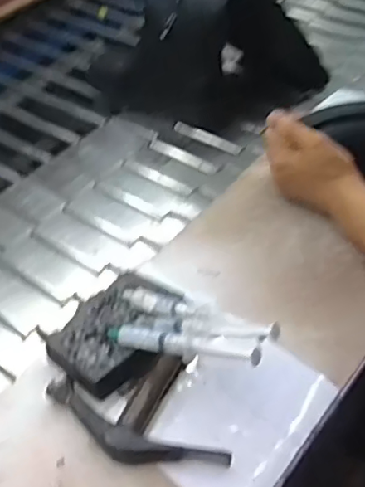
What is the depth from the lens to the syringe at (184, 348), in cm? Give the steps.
Opposite edges: (108, 335), (261, 355)
Physical size parallel to the image plane: about 13.1 cm
Apparent size = sqrt((261 - 108)^2 + (355 - 335)^2) = 154 px
Focal length: about 570 px
Depth = focal length * physical size / apparent size = 570 * 13.1 / 154 = 48.5 cm
